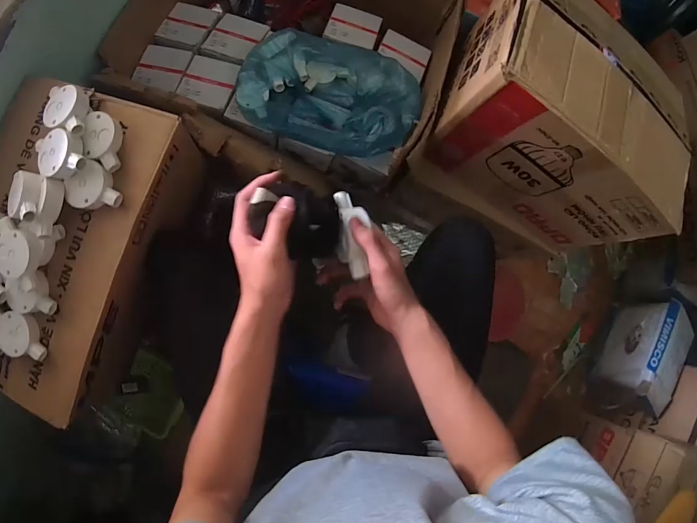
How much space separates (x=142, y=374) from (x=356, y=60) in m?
0.970

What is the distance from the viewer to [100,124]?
40.8cm

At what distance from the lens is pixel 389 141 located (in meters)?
0.765

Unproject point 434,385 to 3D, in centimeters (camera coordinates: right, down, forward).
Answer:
(10.7, 14.6, 44.6)

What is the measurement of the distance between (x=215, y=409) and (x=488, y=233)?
0.495m

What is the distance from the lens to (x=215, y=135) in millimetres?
648

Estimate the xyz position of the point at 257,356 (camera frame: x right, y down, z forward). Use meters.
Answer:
(-0.099, 0.106, 0.418)

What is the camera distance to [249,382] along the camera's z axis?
0.414 metres

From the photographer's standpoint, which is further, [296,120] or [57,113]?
[296,120]

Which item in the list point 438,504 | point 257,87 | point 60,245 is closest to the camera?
point 438,504

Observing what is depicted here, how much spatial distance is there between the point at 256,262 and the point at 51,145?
0.319m

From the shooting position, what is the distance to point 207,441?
38.6 centimetres

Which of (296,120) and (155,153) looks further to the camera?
(296,120)

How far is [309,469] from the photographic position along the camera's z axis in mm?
381

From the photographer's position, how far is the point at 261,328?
0.417m

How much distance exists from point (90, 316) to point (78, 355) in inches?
2.33

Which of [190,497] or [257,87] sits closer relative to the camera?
[190,497]

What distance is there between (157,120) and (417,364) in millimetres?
456

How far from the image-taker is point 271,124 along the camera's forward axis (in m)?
0.740

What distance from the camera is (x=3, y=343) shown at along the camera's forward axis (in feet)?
1.227

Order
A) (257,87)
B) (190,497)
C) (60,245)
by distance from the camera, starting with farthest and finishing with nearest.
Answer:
(257,87), (60,245), (190,497)

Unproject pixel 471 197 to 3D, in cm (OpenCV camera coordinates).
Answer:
(26.9, -13.6, 80.5)

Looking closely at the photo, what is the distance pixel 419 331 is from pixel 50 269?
498mm
